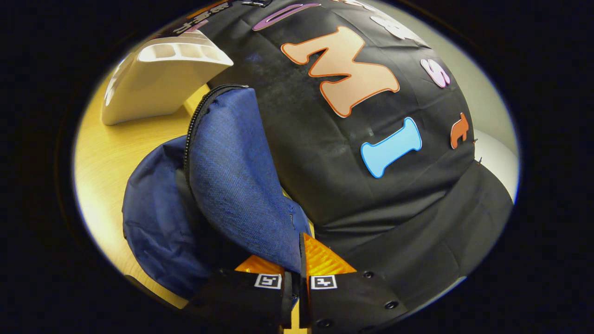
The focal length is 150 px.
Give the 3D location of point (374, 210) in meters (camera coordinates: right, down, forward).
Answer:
(0.384, 0.228, 0.658)

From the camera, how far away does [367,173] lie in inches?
22.16

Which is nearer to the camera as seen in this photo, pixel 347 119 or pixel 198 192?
pixel 198 192

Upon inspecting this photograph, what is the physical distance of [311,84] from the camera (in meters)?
0.430

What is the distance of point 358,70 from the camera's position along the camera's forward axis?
1.237 ft

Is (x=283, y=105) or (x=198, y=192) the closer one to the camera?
(x=198, y=192)

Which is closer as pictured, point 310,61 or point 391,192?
point 310,61

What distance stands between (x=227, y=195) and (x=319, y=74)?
0.527m

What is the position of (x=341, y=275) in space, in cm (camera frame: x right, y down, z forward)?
(2.5, 6.7, 6.1)

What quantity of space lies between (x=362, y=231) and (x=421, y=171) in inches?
19.20

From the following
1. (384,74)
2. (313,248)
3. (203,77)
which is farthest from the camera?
(384,74)

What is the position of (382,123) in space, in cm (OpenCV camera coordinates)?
(32.0, -20.4, 47.2)

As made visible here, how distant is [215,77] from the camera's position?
44.7cm

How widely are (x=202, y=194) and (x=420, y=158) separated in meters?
0.791

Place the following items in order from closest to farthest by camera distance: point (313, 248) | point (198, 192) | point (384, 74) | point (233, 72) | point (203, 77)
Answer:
1. point (198, 192)
2. point (313, 248)
3. point (203, 77)
4. point (384, 74)
5. point (233, 72)

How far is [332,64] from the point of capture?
379 millimetres

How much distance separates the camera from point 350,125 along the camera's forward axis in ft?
1.589

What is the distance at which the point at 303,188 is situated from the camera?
612mm

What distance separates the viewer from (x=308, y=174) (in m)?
0.581

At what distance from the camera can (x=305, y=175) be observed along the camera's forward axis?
58.3cm

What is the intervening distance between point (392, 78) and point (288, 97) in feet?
1.357

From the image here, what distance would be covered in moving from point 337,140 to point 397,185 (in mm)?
390

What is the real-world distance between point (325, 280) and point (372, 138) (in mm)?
555
